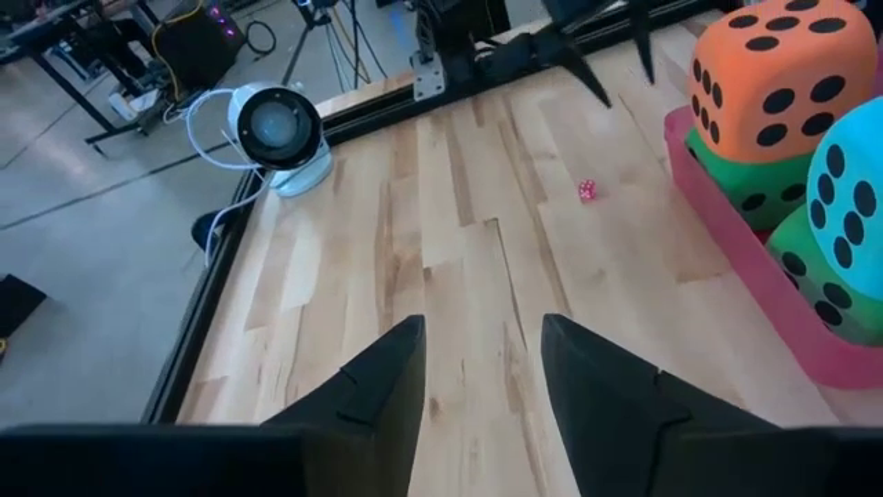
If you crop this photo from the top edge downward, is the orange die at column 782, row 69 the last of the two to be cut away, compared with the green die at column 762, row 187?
No
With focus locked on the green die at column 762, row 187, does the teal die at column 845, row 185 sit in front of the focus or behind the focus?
In front of the focus
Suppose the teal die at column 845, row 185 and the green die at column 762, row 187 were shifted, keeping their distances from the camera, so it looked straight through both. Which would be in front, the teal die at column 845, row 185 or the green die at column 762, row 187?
The teal die
